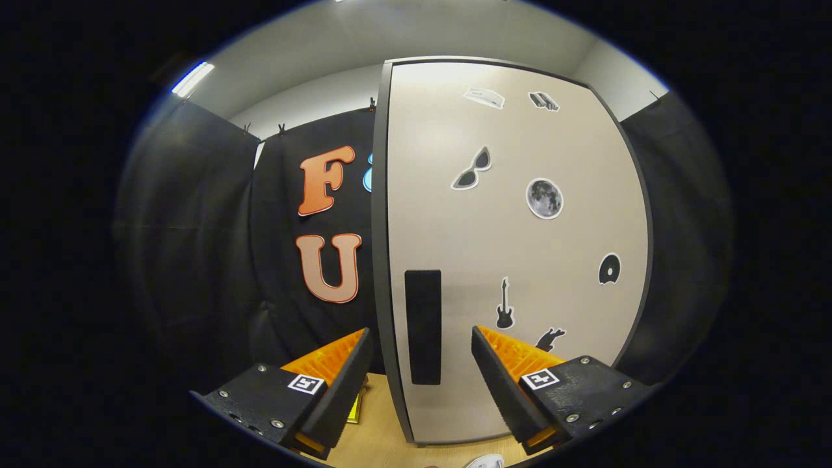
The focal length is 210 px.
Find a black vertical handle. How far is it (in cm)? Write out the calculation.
Pixel: (423, 280)
Edge pixels: (407, 327), (441, 327)
Size in pixels = 441 - 407 = 34 px
True size ≈ 3.2 cm
Distance = focal length · true size / size in pixels = 210 · 3.2 / 34 = 19.8 cm
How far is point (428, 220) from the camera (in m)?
0.194
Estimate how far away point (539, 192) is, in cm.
18.3
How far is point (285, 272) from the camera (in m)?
0.779
